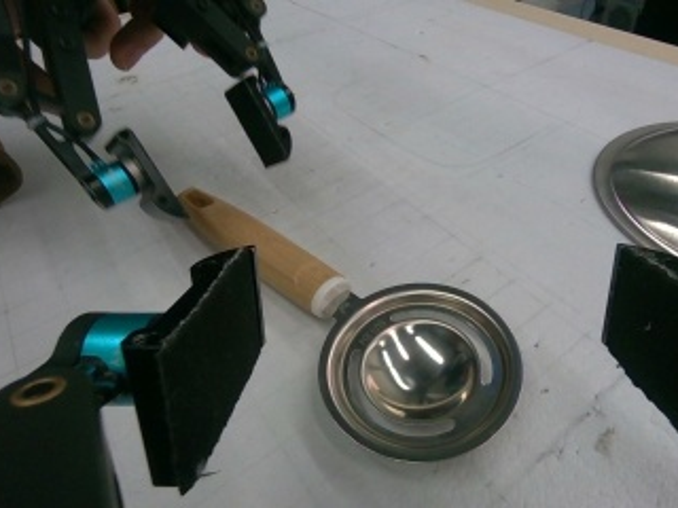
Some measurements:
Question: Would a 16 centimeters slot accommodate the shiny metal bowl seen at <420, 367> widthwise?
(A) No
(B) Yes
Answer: B

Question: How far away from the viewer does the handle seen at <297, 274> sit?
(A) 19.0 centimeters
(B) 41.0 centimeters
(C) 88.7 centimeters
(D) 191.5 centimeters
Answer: A

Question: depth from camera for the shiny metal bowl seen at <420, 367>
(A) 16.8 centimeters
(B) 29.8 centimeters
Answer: A

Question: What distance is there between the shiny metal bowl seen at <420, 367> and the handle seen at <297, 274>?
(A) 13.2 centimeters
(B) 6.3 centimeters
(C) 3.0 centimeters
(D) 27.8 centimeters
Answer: B

